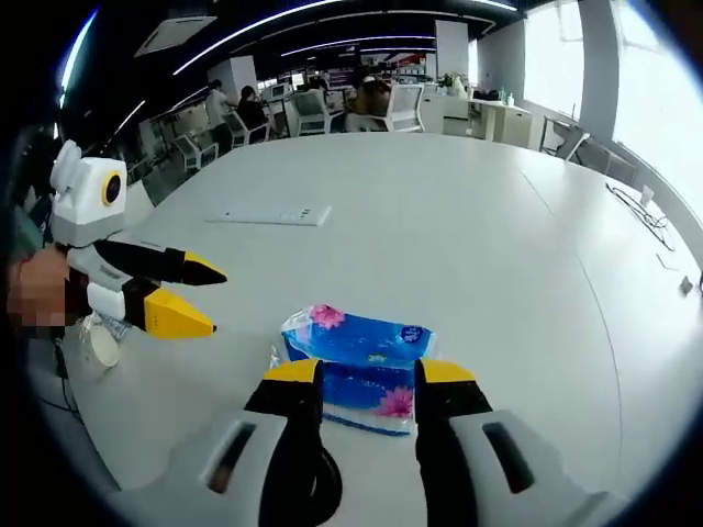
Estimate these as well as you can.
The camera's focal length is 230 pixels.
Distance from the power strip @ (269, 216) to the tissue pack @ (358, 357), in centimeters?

roughly 33 cm

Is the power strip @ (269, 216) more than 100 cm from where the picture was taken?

no

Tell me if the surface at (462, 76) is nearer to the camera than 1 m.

no

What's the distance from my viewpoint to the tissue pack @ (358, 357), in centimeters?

roughly 19 cm

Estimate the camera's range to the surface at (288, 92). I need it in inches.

roughly 107 in

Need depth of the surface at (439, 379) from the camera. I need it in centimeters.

roughly 8 cm

